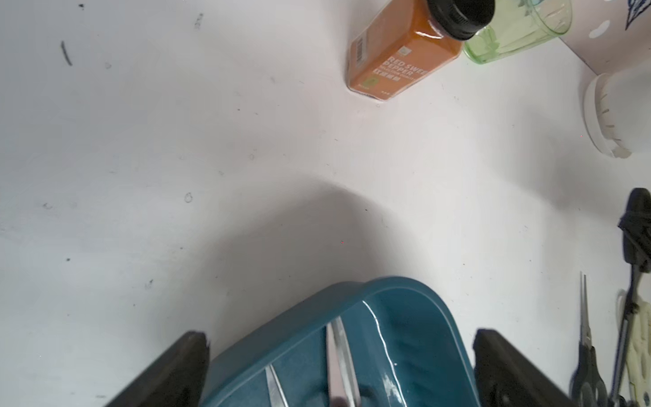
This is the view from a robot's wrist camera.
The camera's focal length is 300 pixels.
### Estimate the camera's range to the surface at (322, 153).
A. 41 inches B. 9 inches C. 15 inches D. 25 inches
B.

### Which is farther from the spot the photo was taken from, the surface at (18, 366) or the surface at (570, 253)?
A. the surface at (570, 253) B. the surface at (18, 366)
A.

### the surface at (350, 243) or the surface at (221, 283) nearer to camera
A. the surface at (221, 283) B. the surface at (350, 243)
A.

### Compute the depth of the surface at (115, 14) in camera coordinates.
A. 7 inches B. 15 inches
A.

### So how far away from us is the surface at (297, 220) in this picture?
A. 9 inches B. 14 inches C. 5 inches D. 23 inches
A.

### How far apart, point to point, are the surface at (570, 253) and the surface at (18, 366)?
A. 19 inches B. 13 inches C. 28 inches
A.

